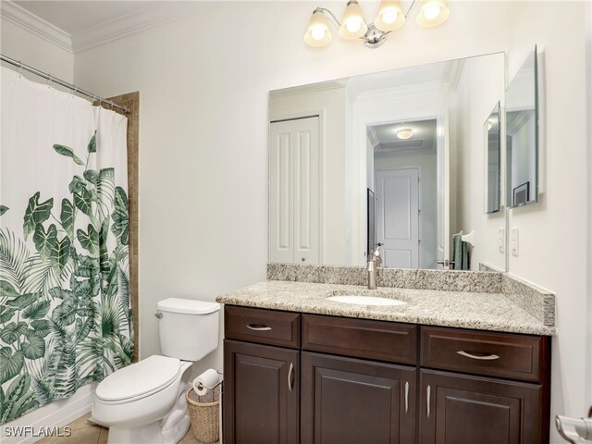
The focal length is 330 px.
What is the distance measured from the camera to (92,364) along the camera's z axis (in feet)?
6.89

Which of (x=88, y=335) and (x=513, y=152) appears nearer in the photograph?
(x=513, y=152)

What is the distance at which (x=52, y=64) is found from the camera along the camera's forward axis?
2471 mm

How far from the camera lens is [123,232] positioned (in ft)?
7.61

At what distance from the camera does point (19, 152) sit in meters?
1.74

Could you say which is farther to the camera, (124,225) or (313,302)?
(124,225)

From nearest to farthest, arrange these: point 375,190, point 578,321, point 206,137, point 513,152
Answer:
point 578,321
point 513,152
point 375,190
point 206,137

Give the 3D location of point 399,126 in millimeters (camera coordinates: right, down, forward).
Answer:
(548, -509, 1727)

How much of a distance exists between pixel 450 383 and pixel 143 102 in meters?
2.50

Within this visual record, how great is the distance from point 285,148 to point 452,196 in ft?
3.16

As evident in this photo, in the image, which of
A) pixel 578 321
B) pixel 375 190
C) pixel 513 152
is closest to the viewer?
pixel 578 321

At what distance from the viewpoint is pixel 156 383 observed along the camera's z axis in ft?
5.41

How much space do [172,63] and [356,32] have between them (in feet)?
4.29

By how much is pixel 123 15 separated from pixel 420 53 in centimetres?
204

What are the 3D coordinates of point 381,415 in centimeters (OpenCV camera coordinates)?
(33, 74, 124)

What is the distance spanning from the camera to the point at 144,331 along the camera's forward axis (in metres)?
2.37

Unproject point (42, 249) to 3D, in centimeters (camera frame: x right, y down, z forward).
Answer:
(-142, 15, 182)

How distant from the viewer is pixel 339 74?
1843 millimetres

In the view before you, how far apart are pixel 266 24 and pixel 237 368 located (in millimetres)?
1951

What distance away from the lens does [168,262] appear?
7.48 feet

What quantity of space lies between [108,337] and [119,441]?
2.41 feet

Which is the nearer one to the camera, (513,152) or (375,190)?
(513,152)

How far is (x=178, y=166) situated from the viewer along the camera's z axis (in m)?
2.24
